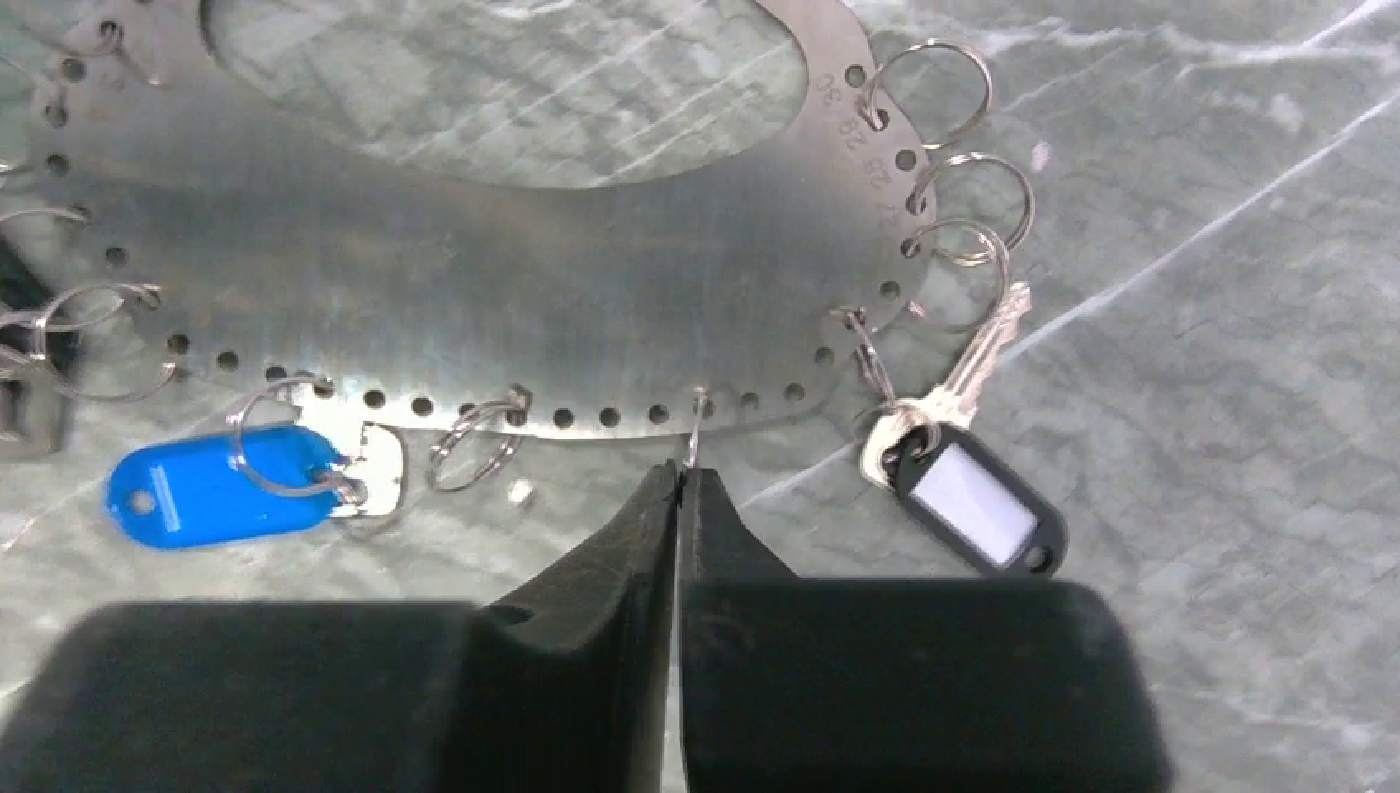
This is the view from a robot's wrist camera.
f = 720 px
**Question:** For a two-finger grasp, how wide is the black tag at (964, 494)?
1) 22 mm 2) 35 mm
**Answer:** 1

